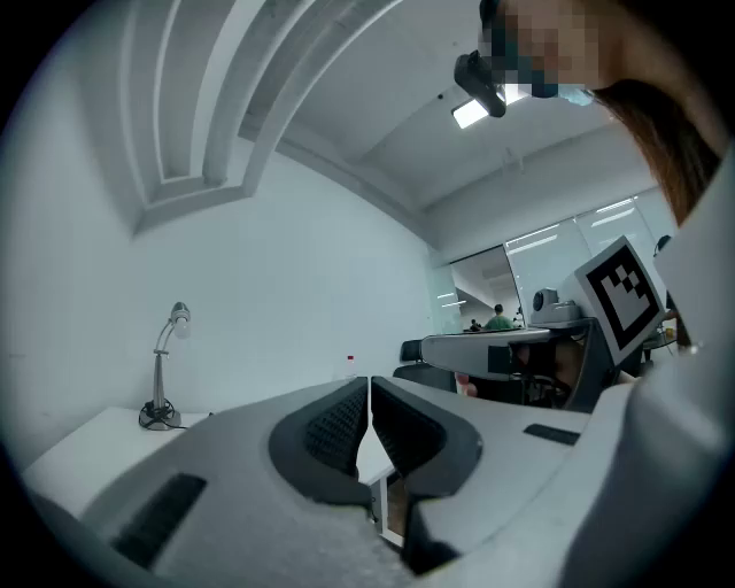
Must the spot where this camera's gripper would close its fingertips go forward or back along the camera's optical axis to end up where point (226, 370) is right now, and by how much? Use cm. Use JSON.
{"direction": "forward", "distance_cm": 46.6}

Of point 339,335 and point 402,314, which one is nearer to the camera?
point 339,335

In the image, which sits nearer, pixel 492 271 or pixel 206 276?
pixel 206 276

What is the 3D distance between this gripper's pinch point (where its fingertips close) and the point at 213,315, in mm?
826

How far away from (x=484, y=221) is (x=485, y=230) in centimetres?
15.4

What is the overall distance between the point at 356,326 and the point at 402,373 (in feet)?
1.807

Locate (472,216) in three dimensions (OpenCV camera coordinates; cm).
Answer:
(164.2, -120.6, 235.5)

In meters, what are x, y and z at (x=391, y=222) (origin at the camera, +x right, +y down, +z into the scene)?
(0.249, -0.768, 1.788)

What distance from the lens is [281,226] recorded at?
36.12 inches

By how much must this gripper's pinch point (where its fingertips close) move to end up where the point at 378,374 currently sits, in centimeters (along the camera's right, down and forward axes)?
(6.5, 51.9, 103.1)

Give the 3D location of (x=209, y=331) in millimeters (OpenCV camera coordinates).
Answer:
(-662, 160, 568)

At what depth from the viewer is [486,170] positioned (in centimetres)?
207.6

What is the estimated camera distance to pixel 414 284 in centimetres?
178.4

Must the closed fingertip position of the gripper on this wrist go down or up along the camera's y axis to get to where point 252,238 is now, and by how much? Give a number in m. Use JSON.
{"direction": "up", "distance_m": 0.339}

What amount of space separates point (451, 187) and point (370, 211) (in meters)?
1.901

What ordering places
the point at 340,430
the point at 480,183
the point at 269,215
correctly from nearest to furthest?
the point at 340,430 < the point at 269,215 < the point at 480,183

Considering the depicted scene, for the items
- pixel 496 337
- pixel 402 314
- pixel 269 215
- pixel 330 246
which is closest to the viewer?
pixel 496 337

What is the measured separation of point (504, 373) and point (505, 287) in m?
4.796

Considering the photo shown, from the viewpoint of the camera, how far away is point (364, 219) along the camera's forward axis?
1.480m

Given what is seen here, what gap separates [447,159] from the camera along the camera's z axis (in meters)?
1.993

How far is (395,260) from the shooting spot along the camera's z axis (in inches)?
65.18

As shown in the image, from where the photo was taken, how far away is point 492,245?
2152 millimetres

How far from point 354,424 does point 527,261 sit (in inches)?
109.32

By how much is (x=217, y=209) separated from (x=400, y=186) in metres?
2.567

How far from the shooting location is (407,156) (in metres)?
1.998

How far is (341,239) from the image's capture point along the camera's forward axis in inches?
48.27

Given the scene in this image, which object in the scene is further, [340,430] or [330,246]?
[330,246]
